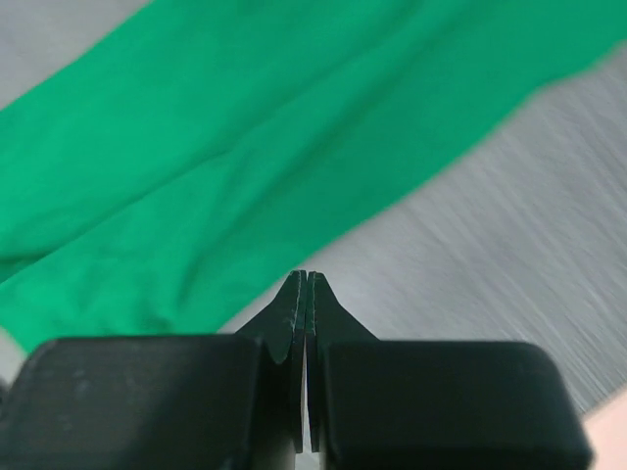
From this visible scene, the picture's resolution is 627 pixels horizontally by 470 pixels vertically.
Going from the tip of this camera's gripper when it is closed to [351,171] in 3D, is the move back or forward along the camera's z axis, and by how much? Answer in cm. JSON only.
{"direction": "forward", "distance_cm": 8.2}

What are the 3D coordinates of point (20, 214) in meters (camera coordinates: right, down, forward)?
(-0.179, -0.012, 0.230)

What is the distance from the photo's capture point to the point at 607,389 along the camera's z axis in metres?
0.273

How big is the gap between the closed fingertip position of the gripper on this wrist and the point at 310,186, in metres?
0.094

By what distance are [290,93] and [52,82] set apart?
13.8 centimetres

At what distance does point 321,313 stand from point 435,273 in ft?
0.571

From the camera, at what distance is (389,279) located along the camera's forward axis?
25.4 cm

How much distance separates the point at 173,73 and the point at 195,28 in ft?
0.092

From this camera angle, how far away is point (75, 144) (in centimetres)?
22.2

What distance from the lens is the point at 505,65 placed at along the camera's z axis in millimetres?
226

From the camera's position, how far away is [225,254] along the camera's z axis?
9.15 inches

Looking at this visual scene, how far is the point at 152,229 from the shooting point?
0.759 feet

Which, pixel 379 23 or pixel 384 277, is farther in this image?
pixel 384 277

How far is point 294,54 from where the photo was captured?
22.1 centimetres

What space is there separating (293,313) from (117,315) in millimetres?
179

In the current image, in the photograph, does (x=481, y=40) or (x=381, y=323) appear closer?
(x=481, y=40)

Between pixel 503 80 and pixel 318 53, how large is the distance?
112 millimetres

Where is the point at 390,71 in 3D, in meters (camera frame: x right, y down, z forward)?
(0.044, -0.095, 0.223)

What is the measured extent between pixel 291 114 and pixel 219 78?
4.6 centimetres

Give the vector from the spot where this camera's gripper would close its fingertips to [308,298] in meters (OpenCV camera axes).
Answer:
(0.001, 0.001, -0.037)

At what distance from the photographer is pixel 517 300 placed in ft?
0.850

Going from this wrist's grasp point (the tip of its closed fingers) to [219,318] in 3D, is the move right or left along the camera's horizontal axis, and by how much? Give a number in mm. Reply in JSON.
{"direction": "left", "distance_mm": 56}

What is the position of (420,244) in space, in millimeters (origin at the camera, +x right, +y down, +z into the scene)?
(69, 6, 250)

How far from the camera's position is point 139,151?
22.5cm
